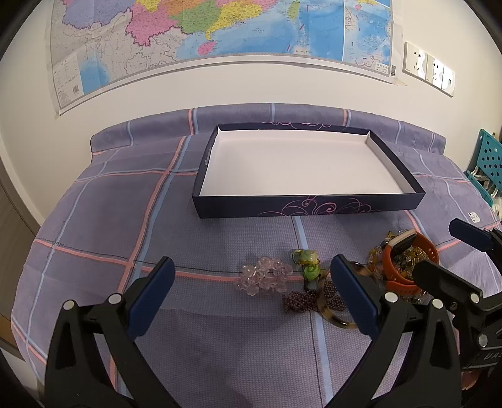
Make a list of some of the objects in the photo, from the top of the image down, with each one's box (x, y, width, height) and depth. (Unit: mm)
- dark blue box: [192, 123, 233, 95], 193 mm
- orange wristband: [382, 230, 57, 65], 115 mm

